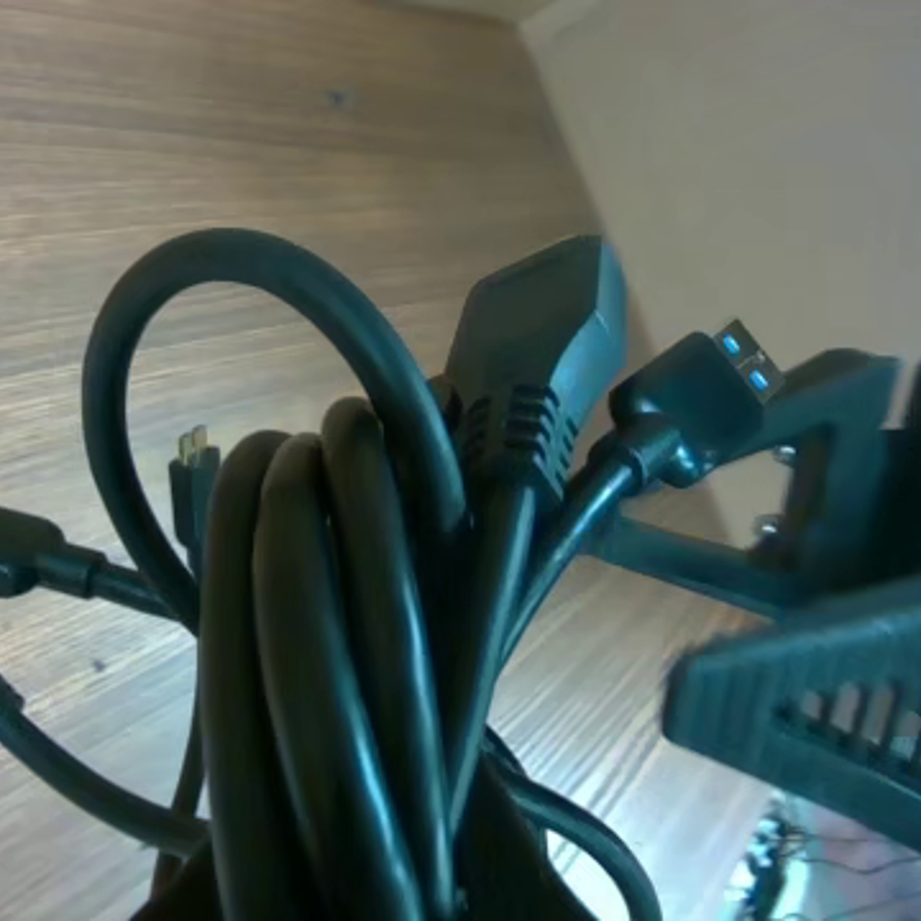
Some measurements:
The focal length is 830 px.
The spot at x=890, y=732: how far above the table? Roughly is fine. 33 cm
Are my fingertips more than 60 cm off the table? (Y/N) N
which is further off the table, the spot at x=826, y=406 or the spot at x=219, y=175 The spot at x=826, y=406
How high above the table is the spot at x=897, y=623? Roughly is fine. 33 cm
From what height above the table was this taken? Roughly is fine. 37 cm
